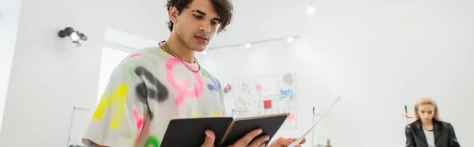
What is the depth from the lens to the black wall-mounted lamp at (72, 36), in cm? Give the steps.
Edge pixels: (57, 32), (81, 44)
Actual size parallel to the image plane ≈ 22.1 cm
Size in pixels = √((81 - 57)² + (44 - 32)²) = 27 px
Focal length ≈ 360 px
Depth = focal length · actual size / size in pixels = 360 · 22.1 / 27 = 294.7 cm
